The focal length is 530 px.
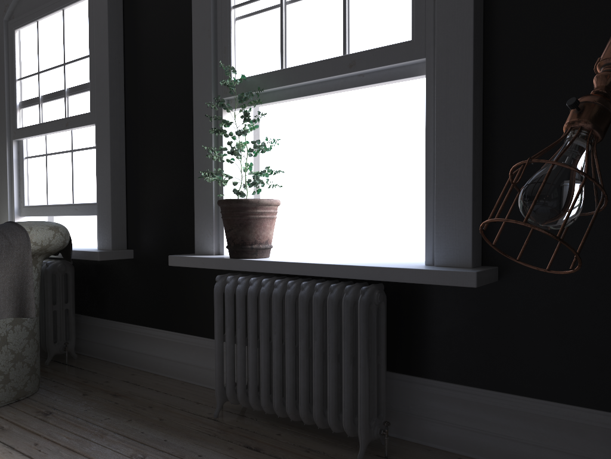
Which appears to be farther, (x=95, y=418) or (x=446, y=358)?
(x=95, y=418)

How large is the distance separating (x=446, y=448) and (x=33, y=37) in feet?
15.6

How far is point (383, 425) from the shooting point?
2.52m

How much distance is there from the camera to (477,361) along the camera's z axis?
2.53 m

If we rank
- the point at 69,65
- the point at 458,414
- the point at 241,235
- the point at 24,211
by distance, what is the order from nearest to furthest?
the point at 458,414, the point at 241,235, the point at 69,65, the point at 24,211

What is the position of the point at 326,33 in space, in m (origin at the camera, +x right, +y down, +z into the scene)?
(0.12, -1.12, 2.88)

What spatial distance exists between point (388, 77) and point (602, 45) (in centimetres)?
95

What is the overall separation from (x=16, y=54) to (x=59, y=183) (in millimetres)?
1353

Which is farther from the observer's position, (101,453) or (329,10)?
(329,10)

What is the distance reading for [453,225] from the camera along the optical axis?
2.43 m

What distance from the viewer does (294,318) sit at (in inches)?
108

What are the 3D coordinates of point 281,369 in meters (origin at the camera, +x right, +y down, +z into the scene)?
(-0.13, 0.68, 2.79)

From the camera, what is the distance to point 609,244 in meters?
2.19

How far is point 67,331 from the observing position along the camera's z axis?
4373 millimetres

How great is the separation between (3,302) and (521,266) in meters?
2.78

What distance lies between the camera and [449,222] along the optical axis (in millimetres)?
2445

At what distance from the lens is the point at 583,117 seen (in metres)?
0.96

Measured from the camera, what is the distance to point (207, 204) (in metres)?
3.39

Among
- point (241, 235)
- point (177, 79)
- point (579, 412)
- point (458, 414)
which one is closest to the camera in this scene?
point (579, 412)

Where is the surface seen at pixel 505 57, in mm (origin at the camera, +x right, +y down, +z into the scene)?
(911, -829, 2408)

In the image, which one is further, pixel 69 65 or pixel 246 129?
pixel 69 65

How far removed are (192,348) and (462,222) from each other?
7.07 ft

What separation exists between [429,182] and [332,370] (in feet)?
3.34
